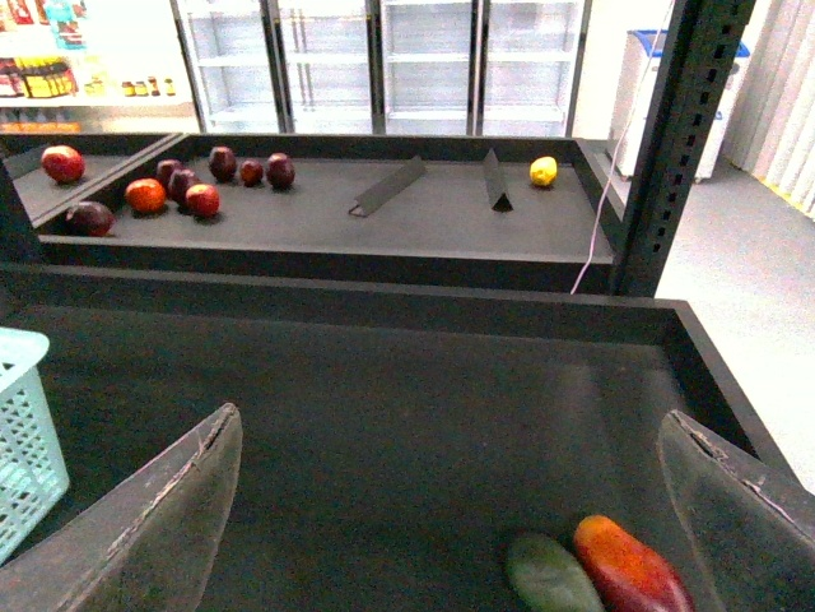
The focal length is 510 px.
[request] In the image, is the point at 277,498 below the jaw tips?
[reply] yes
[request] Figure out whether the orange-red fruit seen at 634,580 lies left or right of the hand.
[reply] right
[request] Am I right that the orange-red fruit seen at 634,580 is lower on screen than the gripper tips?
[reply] yes
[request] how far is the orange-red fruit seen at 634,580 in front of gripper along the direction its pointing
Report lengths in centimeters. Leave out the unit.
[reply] 19
